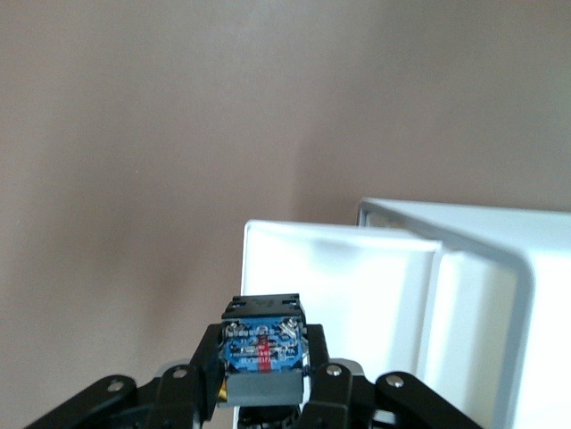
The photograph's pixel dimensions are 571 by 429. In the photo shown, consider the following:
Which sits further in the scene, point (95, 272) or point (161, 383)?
point (95, 272)

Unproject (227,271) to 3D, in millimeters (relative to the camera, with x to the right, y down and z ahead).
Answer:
(-75, 70, 436)

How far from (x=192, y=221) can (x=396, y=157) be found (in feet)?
0.87

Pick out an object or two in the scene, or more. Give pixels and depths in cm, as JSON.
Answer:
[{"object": "red button", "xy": [262, 350], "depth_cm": 14.4}]

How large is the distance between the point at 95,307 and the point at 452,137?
0.50m

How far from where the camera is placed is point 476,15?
1.334 feet

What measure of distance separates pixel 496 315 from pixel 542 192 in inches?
12.95

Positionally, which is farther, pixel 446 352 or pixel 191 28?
pixel 191 28

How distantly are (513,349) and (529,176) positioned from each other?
13.21 inches

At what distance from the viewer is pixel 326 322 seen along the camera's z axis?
0.29m

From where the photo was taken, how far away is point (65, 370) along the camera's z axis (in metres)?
0.44

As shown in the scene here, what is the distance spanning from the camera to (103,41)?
15.06 inches

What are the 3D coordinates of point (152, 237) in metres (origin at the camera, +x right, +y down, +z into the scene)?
(-0.166, 0.026, 0.422)

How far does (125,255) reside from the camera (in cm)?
42.2

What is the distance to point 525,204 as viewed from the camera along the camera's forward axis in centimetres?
45.2

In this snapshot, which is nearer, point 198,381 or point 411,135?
point 198,381

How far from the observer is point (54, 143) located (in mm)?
396

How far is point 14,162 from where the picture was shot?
39.5 cm
